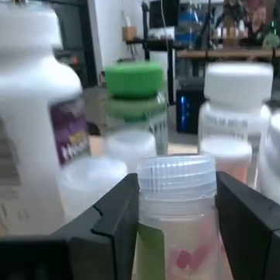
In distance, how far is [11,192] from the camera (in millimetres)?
131

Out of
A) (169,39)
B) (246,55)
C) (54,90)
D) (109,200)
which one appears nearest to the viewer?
(109,200)

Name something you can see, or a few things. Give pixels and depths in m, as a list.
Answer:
- white ribbed cap (175, 184): 0.093 m

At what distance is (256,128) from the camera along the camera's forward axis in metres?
0.153

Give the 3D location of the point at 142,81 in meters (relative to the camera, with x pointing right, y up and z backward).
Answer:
(0.002, 0.039, -0.170)

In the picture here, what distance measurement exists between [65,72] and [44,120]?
3.0cm

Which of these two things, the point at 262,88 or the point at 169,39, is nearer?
the point at 262,88

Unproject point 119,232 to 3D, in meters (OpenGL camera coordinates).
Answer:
(-0.005, -0.024, -0.066)

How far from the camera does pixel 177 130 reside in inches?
109.61

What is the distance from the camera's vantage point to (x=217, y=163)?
12.0 cm

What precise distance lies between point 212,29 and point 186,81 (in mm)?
638

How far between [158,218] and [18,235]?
92mm

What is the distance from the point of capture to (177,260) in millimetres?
97

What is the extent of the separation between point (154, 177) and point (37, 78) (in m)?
0.073

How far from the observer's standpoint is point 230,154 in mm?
119

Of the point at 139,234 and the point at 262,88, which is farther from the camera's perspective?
the point at 262,88

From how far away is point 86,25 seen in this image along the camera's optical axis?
382.4cm

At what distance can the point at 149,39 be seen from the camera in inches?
117.45
